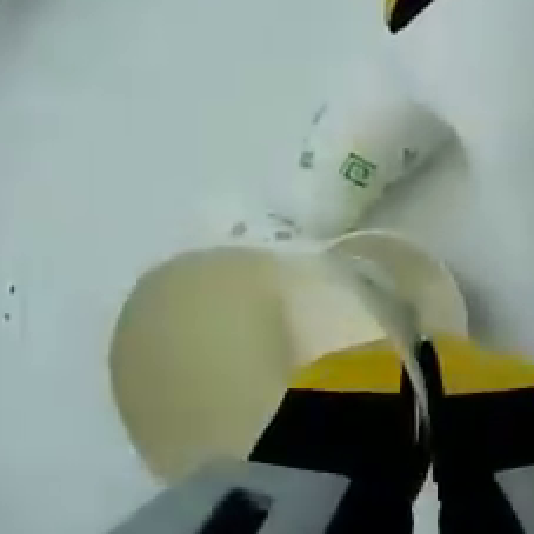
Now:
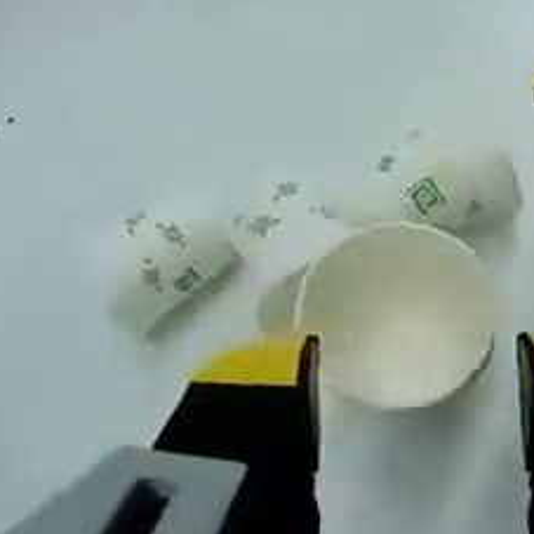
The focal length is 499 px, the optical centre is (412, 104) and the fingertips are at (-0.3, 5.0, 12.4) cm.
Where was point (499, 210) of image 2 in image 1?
[435, 144]
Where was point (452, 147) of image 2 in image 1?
[358, 114]
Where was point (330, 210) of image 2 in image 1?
[286, 216]
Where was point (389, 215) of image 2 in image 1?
[335, 204]
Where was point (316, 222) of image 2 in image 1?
[278, 249]
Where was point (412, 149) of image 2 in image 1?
[322, 135]
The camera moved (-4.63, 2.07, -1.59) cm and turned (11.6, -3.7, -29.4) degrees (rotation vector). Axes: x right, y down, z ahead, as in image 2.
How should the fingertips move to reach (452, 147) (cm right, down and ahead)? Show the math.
Match in image 1: (358, 114)
Lens distortion: small
Corrected for the turn = (358, 114) rotated by (-11.6, 3.7, 29.4) degrees = (365, 192)
Shift in x = 365 - 452 = -87 px
Pixels from centre = 365 - 412 = -47 px
Depth = (focal length * move right - pixels from centre * move ahead) / shift = (499 * (-4.63) - (-47) * (-1.59)) / (-87) = (-2310.37 - 74.73) / (-87) = -2385.1 / (-87) = 27.4 cm
Right of the camera = (x - centre x) * depth / focal length = (452 - 412) * 27.4 / 499 = 2.2 cm
Down from the camera = (y - centre y) * depth / focal length = (147 - 104) * 27.4 / 499 = 2.4 cm
From the fingertips = (right, down, depth) - fingertips = (2.2, 2.4, 27.4) - (-0.3, 5.0, 12.4) = (2.5, -2.6, 15.0) cm
Between the fingers? no
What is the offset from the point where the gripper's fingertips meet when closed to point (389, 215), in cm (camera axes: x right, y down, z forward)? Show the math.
Match in image 1: (335, 204)
Lens distortion: small
Corrected for the turn = (335, 204) rotated by (-11.6, 3.7, 29.4) degrees = (296, 262)
Shift in x = 296 - 389 = -93 px
Pixels from centre = 296 - 412 = -116 px
Depth = (focal length * move right - pixels from centre * move ahead) / shift = (499 * (-4.63) - (-116) * (-1.59)) / (-93) = (-2310.37 - 184.44) / (-93) = -2494.81 / (-93) = 26.8 cm
Right of the camera ≈ -1.3 cm
Down from the camera ≈ 6.1 cm
From the fingertips = (right, down, depth) - fingertips = (-1.3, 6.1, 26.8) - (-0.3, 5.0, 12.4) = (-1.0, 1.1, 14.4) cm
Between the fingers? no
